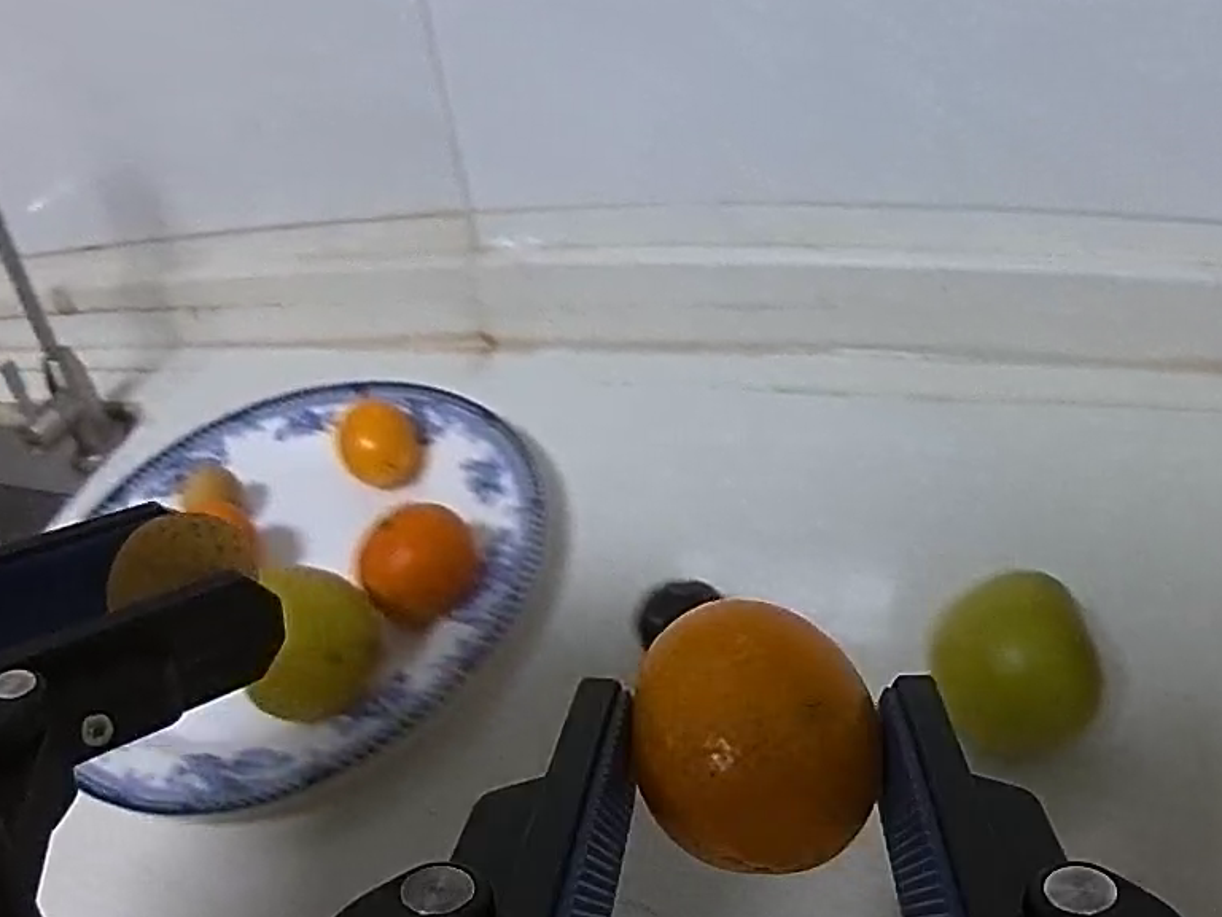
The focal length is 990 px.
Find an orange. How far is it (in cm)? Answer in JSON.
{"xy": [753, 714], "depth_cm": 10.7}
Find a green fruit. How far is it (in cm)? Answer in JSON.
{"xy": [1019, 671], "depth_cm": 23.6}
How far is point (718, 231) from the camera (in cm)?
41.7
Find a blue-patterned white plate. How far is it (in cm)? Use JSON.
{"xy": [223, 757], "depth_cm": 26.5}
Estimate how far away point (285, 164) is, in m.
0.435
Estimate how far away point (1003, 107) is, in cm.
36.0
